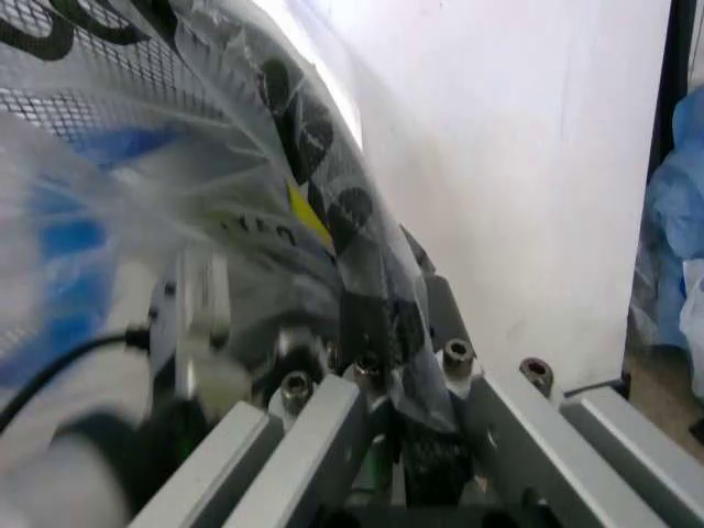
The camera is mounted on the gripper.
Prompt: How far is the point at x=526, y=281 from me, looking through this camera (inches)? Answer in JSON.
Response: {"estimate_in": 19.4}

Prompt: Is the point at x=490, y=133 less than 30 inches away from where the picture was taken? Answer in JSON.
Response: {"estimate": true}

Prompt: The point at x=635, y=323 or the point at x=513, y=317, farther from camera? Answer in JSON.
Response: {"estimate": "point at x=635, y=323"}

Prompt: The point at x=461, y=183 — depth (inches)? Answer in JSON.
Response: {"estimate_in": 17.6}

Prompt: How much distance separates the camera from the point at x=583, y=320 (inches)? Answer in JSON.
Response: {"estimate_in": 20.5}

